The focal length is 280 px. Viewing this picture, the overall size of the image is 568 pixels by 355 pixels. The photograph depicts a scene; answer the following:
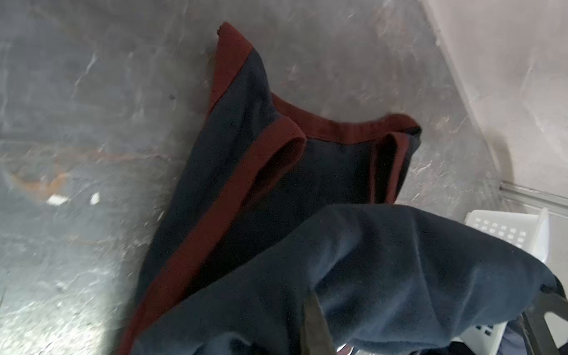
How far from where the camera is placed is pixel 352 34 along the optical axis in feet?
0.727

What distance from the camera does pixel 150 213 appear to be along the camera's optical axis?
0.159m

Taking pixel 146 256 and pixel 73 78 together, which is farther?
pixel 146 256

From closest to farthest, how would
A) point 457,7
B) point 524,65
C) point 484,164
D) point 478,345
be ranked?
point 457,7 < point 524,65 < point 478,345 < point 484,164

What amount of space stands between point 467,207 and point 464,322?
1.518ft

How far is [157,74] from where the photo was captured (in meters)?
0.142

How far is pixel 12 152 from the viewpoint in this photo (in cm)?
11.8

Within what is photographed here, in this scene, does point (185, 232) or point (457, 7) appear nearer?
point (185, 232)

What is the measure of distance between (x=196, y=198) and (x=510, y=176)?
749 mm

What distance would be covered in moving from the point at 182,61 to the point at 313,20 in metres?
0.101

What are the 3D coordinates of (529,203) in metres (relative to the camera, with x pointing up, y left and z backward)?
(-0.058, -0.599, -0.669)

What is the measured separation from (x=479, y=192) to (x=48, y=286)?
0.653 m

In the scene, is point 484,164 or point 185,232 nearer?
point 185,232

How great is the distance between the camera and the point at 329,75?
21.7 cm

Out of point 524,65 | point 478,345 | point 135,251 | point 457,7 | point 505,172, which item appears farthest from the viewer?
point 505,172

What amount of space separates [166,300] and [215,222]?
0.046 meters

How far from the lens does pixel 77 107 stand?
12.7 cm

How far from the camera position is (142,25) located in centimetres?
13.3

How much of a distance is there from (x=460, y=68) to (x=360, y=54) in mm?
218

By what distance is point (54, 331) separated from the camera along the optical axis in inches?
5.78

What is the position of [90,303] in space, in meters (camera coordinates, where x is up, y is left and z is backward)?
(-0.060, 0.100, -0.153)

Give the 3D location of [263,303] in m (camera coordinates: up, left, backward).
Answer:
(-0.033, 0.006, -0.083)

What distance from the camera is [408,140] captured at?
0.926 ft
